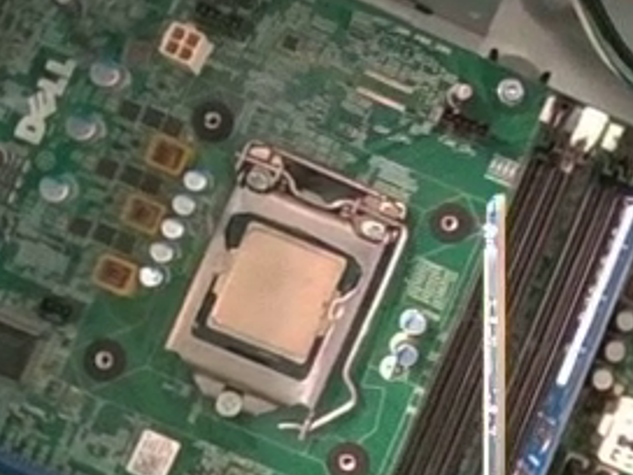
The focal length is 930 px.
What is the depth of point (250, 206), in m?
0.267
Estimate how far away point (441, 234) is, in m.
0.274
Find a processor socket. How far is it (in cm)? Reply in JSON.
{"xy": [292, 275], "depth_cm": 26.4}
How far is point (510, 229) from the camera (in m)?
0.270
